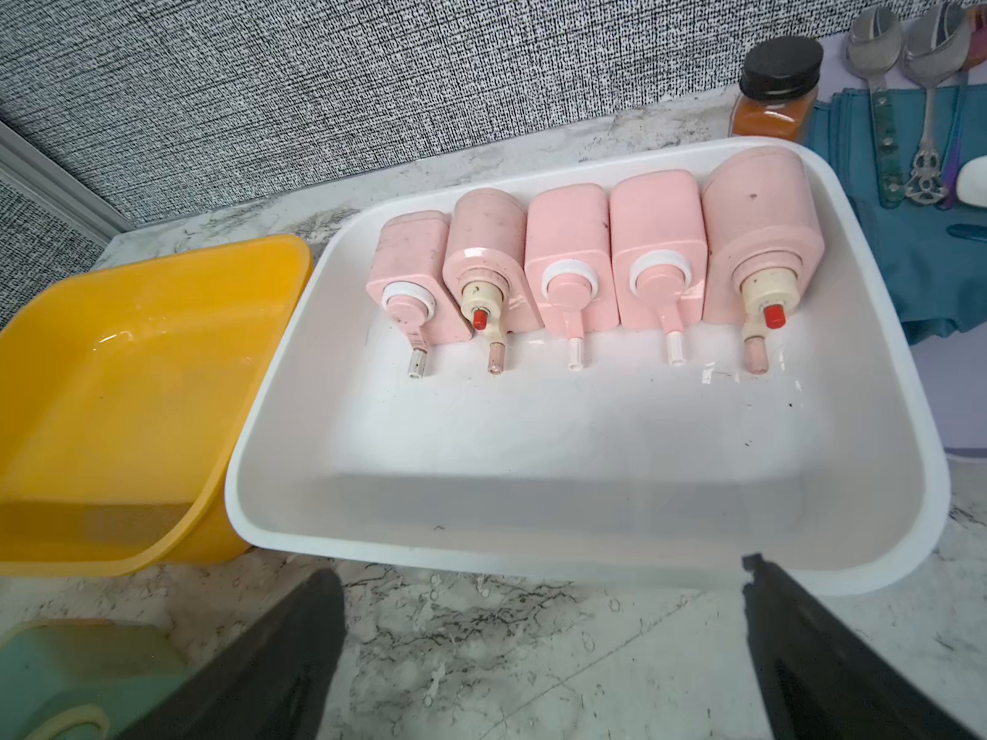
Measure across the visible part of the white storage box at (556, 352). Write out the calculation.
True size ≈ 36.1 cm
Edge pixels: (283, 338), (915, 372)
Size in pixels = √((915 - 283)² + (372 - 338)²) = 633 px
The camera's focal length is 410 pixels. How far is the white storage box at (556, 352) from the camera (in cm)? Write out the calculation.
Depth = focal length × true size / size in pixels = 410 × 36.1 / 633 = 23.4 cm
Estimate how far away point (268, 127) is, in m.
0.54
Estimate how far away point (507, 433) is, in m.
0.29
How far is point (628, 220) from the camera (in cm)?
25.3
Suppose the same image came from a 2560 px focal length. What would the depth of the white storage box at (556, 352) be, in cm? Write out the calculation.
Depth = focal length × true size / size in pixels = 2560 × 36.1 / 633 = 146.0 cm
